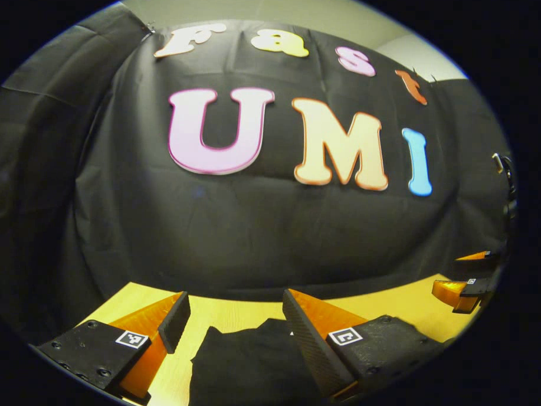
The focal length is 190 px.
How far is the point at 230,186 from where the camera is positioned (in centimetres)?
44.0

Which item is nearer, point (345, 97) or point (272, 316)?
point (272, 316)

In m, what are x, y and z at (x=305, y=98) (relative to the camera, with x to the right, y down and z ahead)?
(0.119, -0.350, 0.472)

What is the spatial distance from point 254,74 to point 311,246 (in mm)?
610

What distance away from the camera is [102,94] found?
35.3 centimetres

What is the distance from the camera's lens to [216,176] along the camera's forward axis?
435 mm

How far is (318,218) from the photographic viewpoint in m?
0.489

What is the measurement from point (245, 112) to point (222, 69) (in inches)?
9.00

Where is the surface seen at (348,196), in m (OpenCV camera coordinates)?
(0.219, -0.020, 0.492)

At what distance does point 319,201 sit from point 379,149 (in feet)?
0.914

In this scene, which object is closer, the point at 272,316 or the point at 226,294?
the point at 272,316

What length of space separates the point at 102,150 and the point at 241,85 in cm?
48.9

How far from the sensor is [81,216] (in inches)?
14.14

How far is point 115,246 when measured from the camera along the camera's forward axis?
40.4 cm

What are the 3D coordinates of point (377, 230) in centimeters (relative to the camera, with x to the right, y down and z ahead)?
(33.4, 9.1, 50.1)

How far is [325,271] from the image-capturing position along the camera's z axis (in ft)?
1.661

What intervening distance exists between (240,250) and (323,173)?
30.8 cm

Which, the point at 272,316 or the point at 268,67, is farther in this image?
the point at 268,67

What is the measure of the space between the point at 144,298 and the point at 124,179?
14.48 inches

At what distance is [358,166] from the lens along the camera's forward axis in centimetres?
49.0

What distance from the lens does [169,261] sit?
1.390 feet
